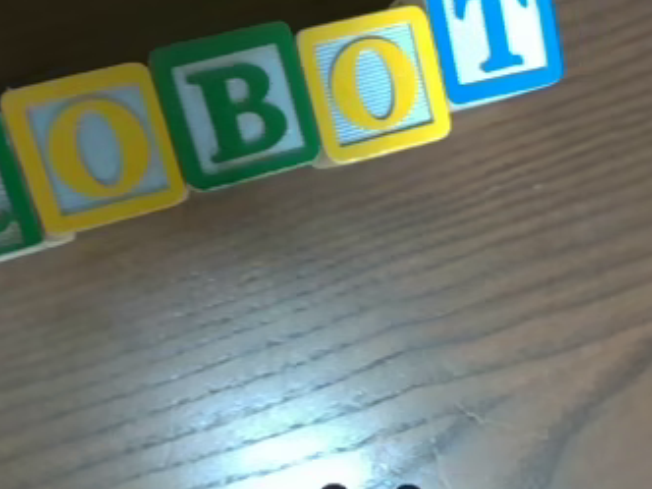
The block located at (x=230, y=81) has a width of 30 millimetres.
Measured from the camera, the block located at (x=230, y=81) is 133 millimetres away.
The estimated width of the cube located at (x=87, y=126) is 29 millimetres.
